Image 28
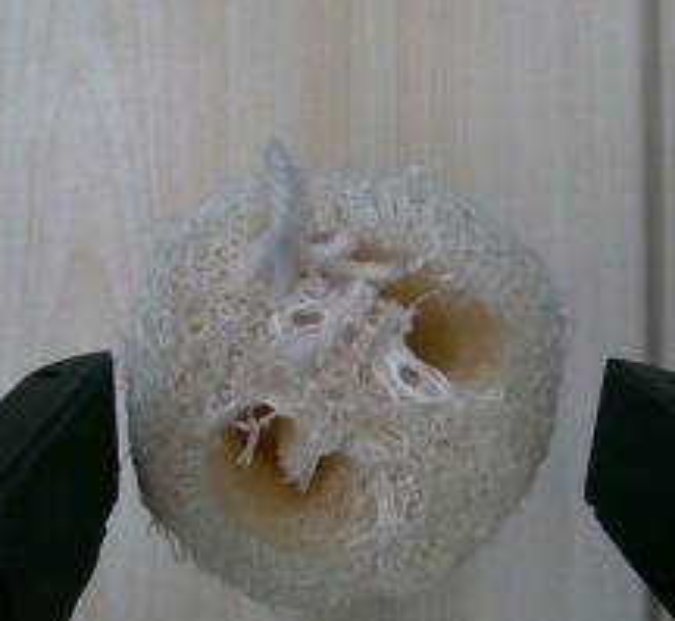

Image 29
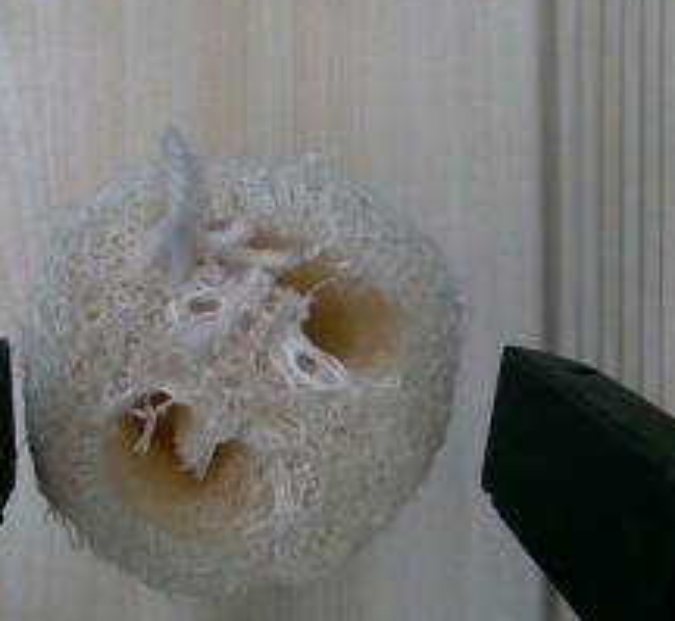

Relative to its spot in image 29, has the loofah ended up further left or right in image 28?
right
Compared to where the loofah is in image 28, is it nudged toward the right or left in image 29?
left
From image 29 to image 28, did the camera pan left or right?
left
